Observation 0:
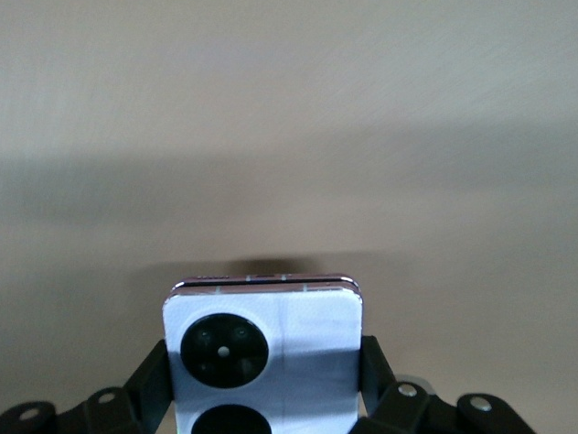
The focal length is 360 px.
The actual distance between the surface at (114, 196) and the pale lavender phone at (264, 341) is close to 9.8 centimetres.
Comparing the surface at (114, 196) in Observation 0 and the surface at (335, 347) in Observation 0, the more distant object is the surface at (114, 196) in Observation 0.
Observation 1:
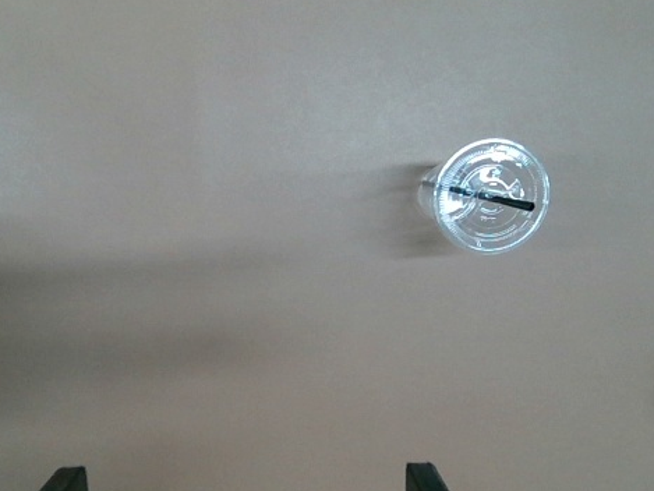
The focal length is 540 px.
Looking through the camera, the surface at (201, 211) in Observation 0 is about 16.7 centimetres away.
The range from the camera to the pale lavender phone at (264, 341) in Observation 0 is 12.6 centimetres.
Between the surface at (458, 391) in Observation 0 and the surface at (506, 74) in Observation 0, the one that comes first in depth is the surface at (506, 74) in Observation 0.
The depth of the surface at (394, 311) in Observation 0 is 18.4 centimetres.
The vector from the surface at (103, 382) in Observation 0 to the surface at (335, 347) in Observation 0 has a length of 13.2 centimetres.
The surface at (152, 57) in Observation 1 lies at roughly 57.1 centimetres from the camera.
